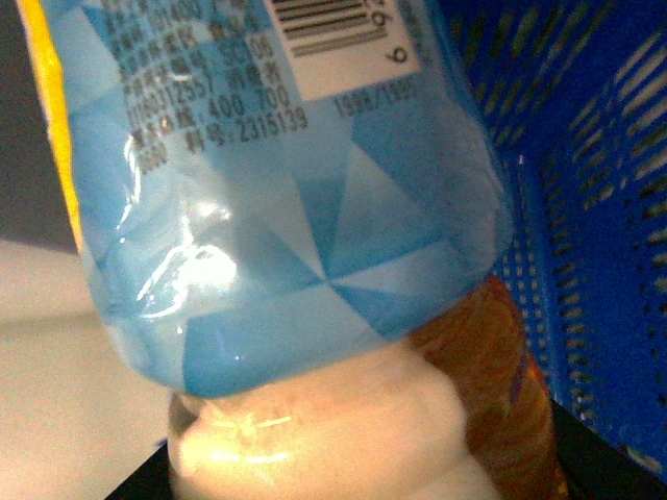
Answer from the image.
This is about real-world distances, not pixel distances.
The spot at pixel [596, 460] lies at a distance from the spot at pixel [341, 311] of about 4.8 centimetres.
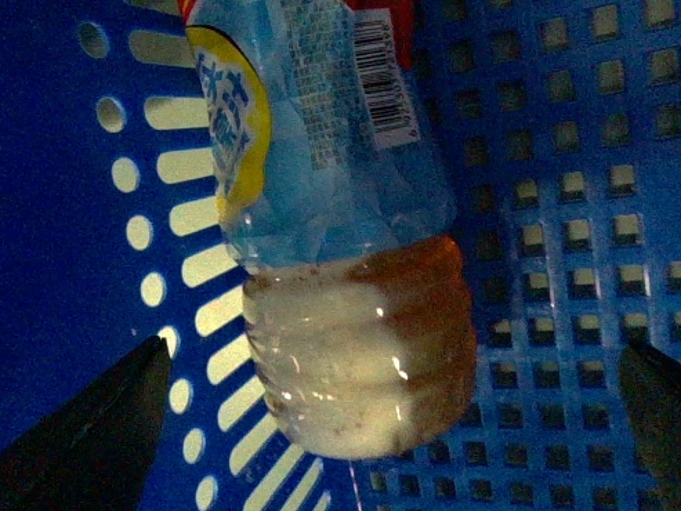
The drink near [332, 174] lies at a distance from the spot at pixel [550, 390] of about 10.4 centimetres.
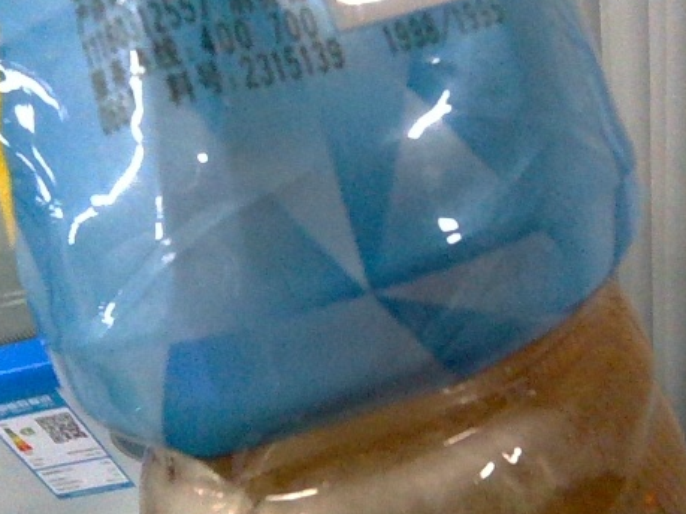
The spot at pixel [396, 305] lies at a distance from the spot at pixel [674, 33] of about 51.1 centimetres.
